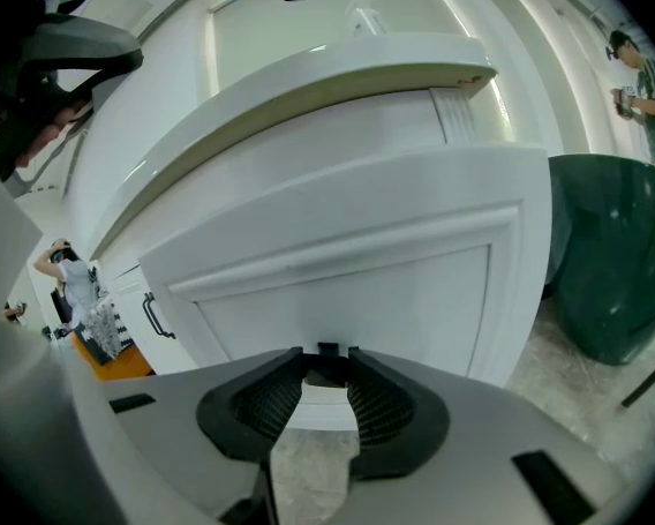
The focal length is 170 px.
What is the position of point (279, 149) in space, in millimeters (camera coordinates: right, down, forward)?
(-53, -125, 168)

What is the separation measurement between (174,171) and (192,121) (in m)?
0.071

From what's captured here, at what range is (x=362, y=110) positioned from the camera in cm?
14.3

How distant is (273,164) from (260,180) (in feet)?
0.082

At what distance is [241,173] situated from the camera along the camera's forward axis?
0.182 m

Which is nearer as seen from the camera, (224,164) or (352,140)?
(352,140)

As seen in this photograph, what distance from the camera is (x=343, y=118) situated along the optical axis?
0.149 m

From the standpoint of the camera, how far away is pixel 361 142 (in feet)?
0.513

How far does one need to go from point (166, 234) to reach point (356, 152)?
312mm

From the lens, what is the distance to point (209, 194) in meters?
0.195

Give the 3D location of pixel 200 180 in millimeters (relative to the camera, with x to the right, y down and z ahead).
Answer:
(-170, -110, 189)

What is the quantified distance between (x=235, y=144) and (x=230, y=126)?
0.034m

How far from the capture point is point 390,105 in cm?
13.8

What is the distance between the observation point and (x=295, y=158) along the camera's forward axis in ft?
0.558

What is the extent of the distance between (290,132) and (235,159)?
73 millimetres

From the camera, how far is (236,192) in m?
0.190

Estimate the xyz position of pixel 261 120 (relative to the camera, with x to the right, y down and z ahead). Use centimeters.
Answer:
(-6.9, -14.9, 14.5)

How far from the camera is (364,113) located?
5.69 inches

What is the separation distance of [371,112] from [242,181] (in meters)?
0.164
